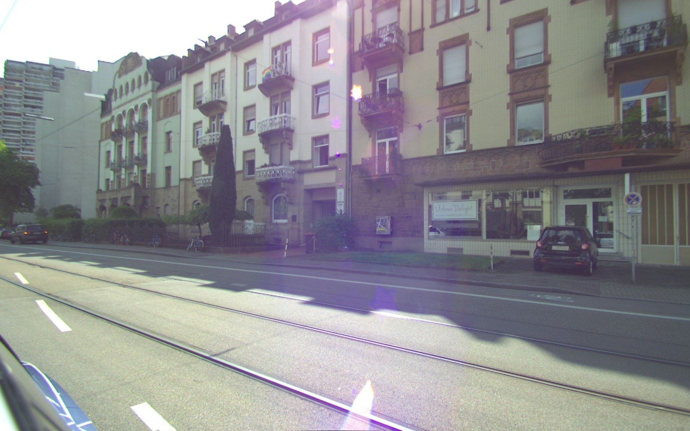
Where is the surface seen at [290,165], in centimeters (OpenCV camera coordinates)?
(-340, -329, 2479)

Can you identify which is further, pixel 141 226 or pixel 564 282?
pixel 141 226

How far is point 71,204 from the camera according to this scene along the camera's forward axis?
55.6 m

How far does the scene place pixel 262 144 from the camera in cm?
2593

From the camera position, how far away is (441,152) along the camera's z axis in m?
18.7

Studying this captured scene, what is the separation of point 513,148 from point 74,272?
59.7 ft

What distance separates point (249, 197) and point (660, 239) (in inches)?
950

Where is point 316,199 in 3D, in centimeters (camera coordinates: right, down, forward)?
(-160, -98, 2460)

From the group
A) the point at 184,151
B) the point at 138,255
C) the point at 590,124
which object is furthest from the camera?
the point at 184,151

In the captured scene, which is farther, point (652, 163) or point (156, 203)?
point (156, 203)

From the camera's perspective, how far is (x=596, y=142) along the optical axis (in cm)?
1471

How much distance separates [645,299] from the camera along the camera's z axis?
8513mm

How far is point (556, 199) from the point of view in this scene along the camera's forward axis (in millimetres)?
16022

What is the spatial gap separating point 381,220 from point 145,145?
30.3 meters

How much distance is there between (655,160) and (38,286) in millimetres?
20643

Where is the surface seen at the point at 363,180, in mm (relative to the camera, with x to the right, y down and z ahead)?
(1355, -1851, 20469)

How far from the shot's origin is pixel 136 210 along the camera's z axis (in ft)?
117

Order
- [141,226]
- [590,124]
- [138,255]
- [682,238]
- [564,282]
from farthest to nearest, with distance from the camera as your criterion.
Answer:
[141,226]
[138,255]
[590,124]
[682,238]
[564,282]

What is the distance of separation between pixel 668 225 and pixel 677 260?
1258 mm

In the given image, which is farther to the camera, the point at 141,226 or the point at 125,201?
the point at 125,201

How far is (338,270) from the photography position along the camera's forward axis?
43.8 feet

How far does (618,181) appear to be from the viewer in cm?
1450

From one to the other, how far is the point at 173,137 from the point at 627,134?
3501cm
